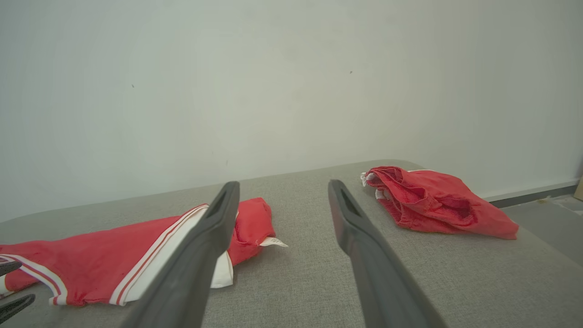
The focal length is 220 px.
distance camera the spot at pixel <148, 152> Estimated at 62.6 cm.
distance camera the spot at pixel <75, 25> Estimated at 50.2 cm.
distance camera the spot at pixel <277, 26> Estimated at 53.9 cm.
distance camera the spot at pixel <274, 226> Estimated at 33.0 cm.
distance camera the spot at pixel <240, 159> Estimated at 65.6 cm.
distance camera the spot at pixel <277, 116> Estimated at 61.8 cm.
